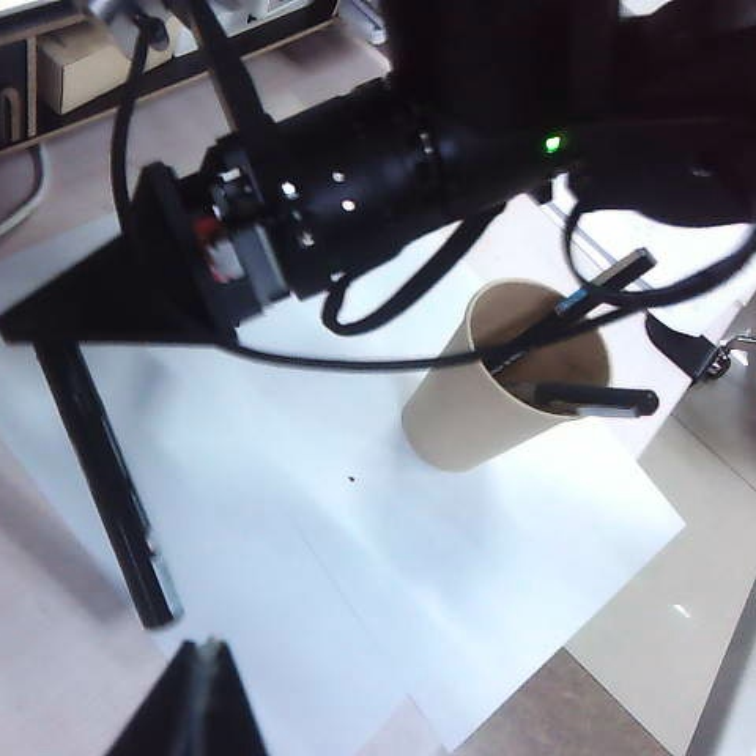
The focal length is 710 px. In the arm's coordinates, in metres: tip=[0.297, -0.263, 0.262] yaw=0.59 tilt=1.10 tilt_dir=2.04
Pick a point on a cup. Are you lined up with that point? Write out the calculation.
Cup: at (462, 418)
Where the gripper would land if lowered vertically: below the picture
Error right in the picture: about 0.140 m
Error up in the picture: about 0.155 m
Picture right, in the arm's axes = (cos(yaw), sin(yaw)) = (cos(0.59), sin(0.59)) = (0.831, 0.556)
Picture up, in the arm's axes = (-sin(yaw), cos(yaw)) = (-0.556, 0.831)
Move = error right * picture right + error up * picture up = 0.140 * (0.831, 0.556) + 0.155 * (-0.556, 0.831) = (0.030, 0.207) m
Goal = tip + move = (0.297, -0.263) + (0.030, 0.207) = (0.327, -0.056) m
Distance to move = sqrt(0.030^2 + 0.207^2) = 0.209 m
Lined up (within 0.02 m)? 0.209 >= 0.02, so no
